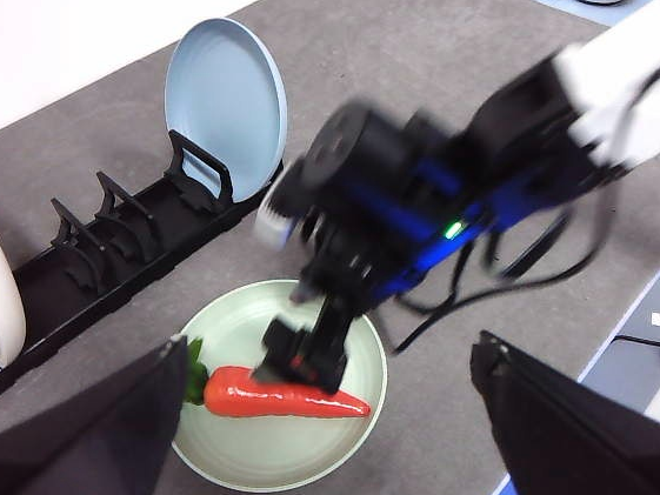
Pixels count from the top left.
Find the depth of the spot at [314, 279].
Approximately 37.8cm

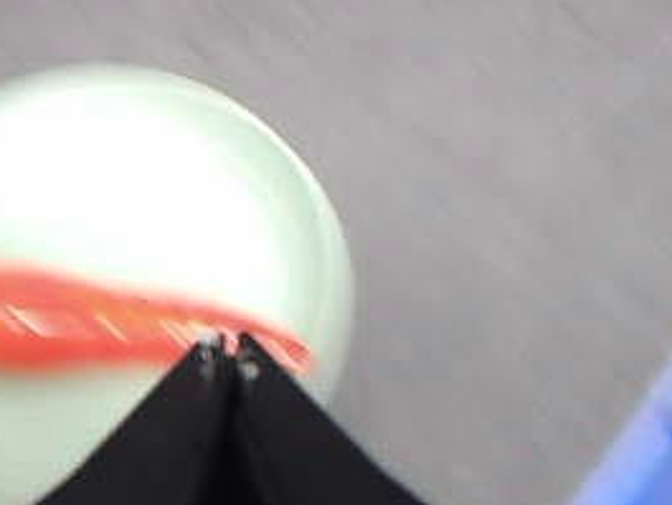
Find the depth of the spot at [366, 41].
Approximately 55.8cm

